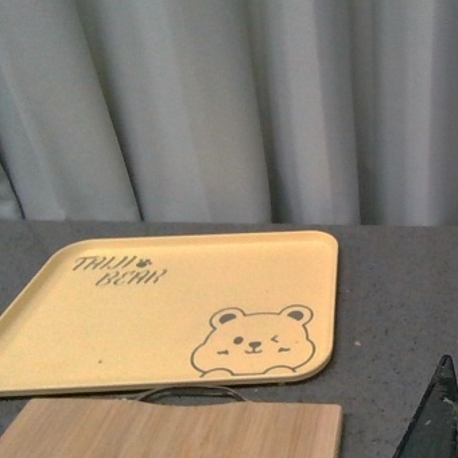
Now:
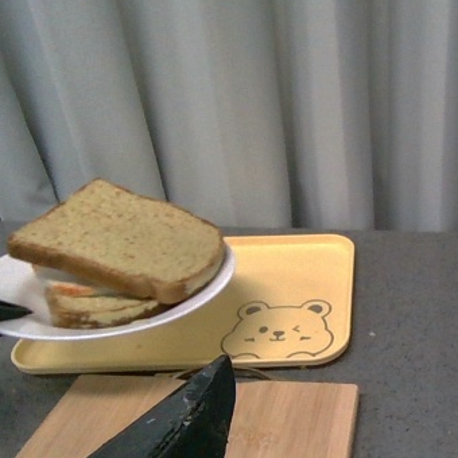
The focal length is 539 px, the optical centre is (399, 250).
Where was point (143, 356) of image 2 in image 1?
[105, 373]
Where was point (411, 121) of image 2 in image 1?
[398, 108]
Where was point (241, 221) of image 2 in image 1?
[216, 217]
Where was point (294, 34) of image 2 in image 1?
[268, 13]
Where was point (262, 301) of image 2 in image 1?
[237, 307]
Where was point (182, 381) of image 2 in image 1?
[145, 404]
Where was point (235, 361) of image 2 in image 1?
[206, 378]
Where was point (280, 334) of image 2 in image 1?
[257, 346]
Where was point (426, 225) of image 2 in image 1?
[415, 220]
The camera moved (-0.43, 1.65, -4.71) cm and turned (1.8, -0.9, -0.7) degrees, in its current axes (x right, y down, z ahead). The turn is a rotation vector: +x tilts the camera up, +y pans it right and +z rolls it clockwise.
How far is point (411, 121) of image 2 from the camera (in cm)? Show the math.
In image 1: (398, 108)
Lens distortion: small
Corrected for the turn = (398, 108) rotated by (-1.8, 0.9, 0.7) degrees = (408, 126)
Disparity in y = 126 - 121 = 5 px, too small to triangulate
Depth ≈ 66.9 cm
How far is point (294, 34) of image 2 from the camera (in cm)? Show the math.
In image 1: (268, 13)
Lens distortion: small
Corrected for the turn = (268, 13) rotated by (-1.8, 0.9, 0.7) degrees = (281, 32)
Disparity in x = 281 - 294 = -13 px
Pixels from centre = 281 - 399 = -118 px
Depth = (focal length · move right - pixels from centre · move ahead) / disparity = (539 · (-0.43) - (-118) · (-4.71)) / (-13) = (-231.77 - 555.78) / (-13) = -787.55 / (-13) = 60.6 cm
